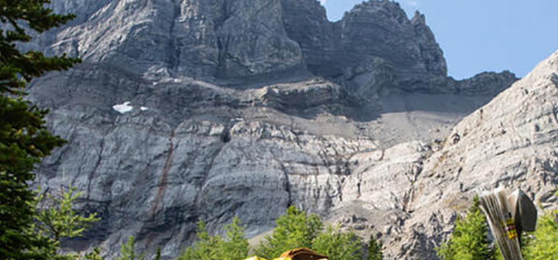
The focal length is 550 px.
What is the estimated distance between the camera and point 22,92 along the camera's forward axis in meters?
8.69

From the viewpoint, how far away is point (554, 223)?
2144 cm

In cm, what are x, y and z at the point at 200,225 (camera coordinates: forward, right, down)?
(6446, -865, 1123)

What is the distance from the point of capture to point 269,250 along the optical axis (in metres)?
46.2

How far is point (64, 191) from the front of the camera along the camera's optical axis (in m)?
31.2

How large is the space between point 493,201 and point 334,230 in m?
66.3

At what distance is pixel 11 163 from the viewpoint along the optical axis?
7701 mm

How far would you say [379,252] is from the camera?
7063 centimetres

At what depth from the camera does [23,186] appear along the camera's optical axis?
15948 mm

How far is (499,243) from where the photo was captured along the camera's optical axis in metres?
6.94

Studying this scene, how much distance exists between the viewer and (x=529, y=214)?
277 inches

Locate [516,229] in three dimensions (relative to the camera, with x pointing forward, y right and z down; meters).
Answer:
(6.87, 3.18, 1.34)

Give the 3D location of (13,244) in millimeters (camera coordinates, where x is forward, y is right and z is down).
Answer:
(15520, -6876, 3117)
